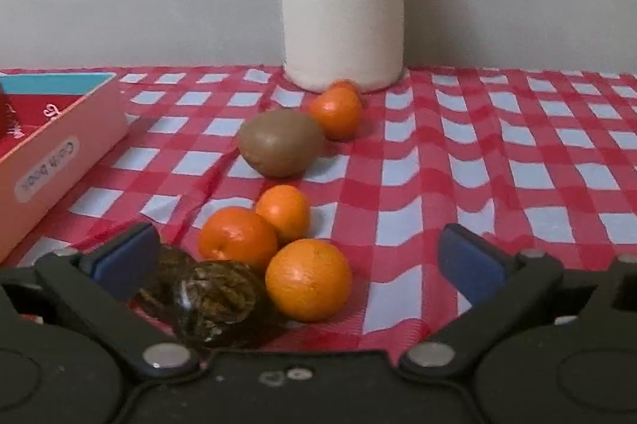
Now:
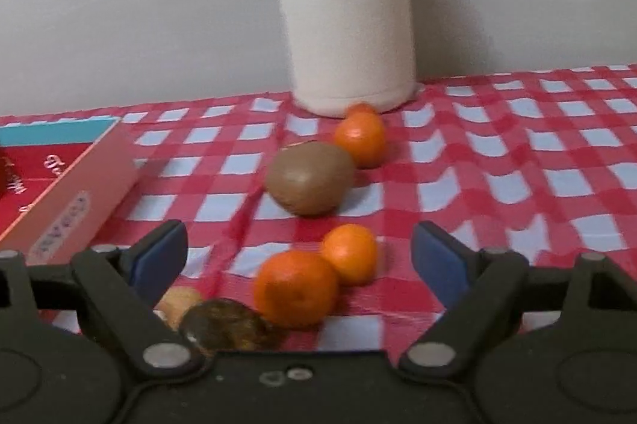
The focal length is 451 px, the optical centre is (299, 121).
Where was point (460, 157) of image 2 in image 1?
[428, 139]
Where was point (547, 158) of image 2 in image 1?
[515, 150]
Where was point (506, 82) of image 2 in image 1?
[492, 76]
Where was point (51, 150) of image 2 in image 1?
[51, 100]
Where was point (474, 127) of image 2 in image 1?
[450, 114]
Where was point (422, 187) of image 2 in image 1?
[387, 163]
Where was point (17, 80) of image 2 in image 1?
[28, 35]
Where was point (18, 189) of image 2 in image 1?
[17, 134]
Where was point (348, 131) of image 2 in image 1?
[324, 104]
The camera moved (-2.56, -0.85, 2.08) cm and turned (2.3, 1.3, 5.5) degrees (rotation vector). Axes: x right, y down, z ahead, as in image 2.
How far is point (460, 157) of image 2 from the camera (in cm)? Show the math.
Match in image 1: (428, 139)
Lens distortion: too large to triangulate
Estimated depth ≈ 31.0 cm
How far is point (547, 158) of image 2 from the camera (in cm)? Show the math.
Match in image 1: (515, 150)
Lens distortion: too large to triangulate
Estimated depth ≈ 30.6 cm
